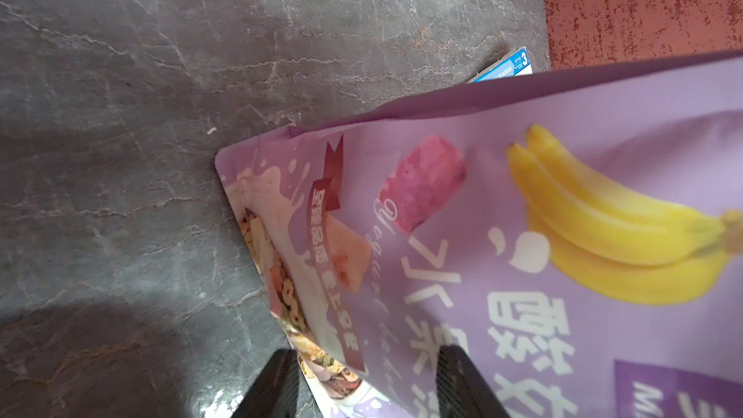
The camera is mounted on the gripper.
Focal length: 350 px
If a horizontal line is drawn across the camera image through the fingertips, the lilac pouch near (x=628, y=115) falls above it.
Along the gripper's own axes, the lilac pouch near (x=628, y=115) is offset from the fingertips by 0.049 m right, 0.066 m up and 0.001 m forward.
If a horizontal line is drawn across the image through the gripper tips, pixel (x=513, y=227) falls above it.
